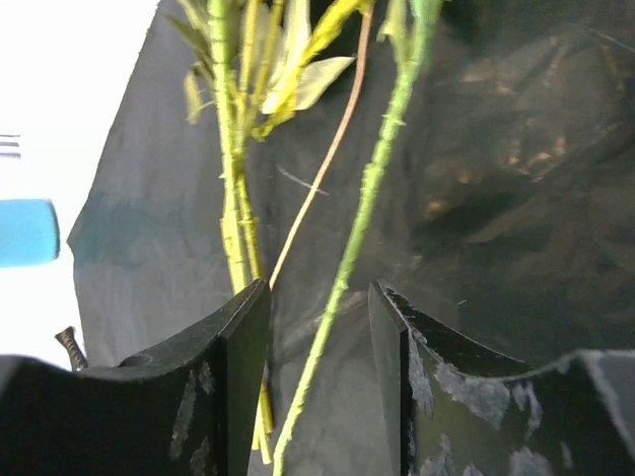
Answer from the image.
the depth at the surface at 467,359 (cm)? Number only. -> 7.5
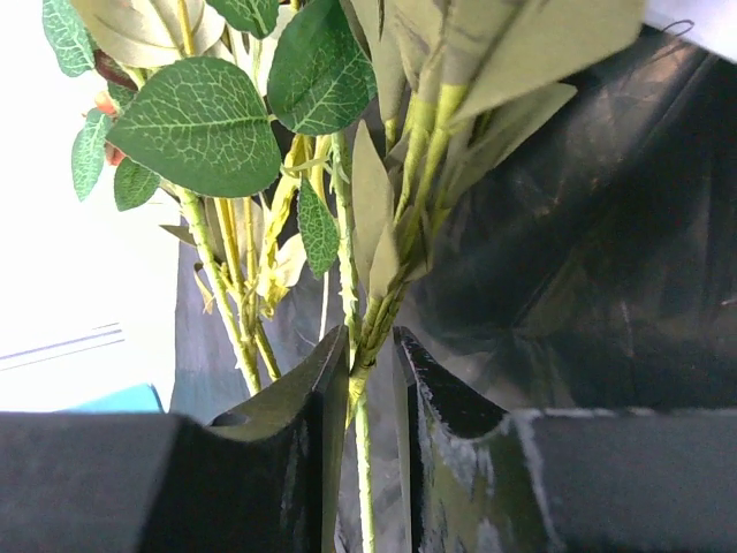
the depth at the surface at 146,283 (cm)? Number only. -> 53.6
